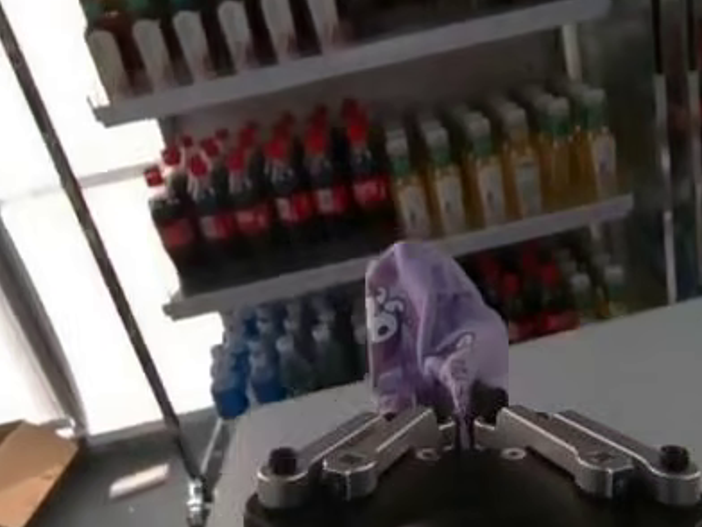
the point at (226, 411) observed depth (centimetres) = 121
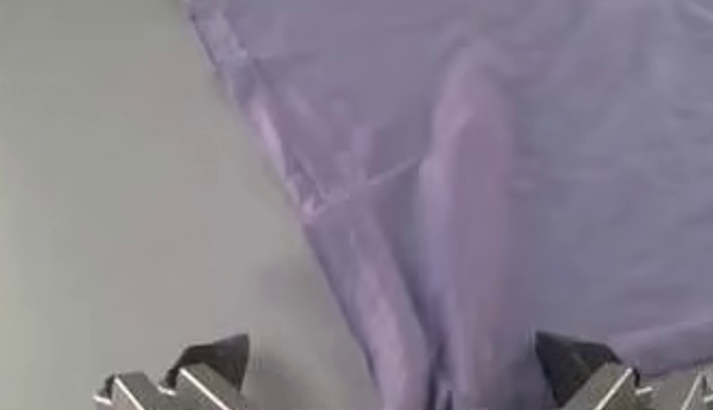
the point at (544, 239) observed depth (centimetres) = 28
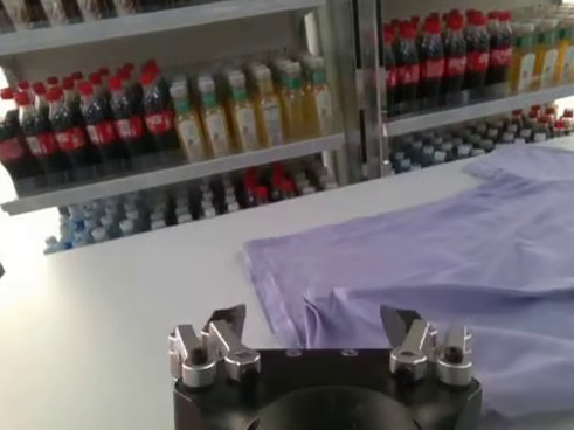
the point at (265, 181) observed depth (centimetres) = 116
